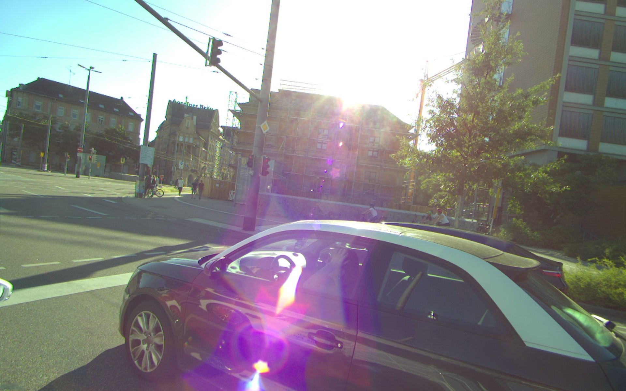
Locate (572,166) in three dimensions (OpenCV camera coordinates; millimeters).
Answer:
(18850, -2696, 23547)

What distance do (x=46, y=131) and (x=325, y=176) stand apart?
206 feet

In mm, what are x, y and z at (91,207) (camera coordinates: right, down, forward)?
(-10311, 153, 14853)

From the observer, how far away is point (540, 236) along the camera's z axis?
22.1 meters

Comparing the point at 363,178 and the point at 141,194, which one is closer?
the point at 141,194

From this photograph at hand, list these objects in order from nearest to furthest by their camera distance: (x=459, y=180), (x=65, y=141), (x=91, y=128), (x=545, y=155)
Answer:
(x=459, y=180)
(x=545, y=155)
(x=65, y=141)
(x=91, y=128)

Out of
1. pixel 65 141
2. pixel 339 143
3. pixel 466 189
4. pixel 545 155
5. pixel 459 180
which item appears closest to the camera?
pixel 459 180

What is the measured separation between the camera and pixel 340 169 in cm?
3653

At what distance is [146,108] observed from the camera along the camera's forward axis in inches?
939

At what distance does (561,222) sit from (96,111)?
92843 mm

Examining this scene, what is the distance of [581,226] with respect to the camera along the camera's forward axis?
2618 cm

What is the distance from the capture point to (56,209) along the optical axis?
12.6 metres

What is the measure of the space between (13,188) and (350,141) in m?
29.8

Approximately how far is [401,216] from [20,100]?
87.4 m

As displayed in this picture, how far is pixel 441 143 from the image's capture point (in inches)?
363

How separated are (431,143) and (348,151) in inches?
1129

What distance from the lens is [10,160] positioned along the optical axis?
69530mm

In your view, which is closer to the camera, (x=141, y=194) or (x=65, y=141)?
(x=141, y=194)

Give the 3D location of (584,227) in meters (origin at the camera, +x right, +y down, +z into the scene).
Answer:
(21.73, 1.84, 25.90)

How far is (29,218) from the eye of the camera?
9616 mm

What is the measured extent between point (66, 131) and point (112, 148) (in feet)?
30.5

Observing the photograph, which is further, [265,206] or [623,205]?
[623,205]

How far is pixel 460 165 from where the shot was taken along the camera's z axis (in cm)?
903
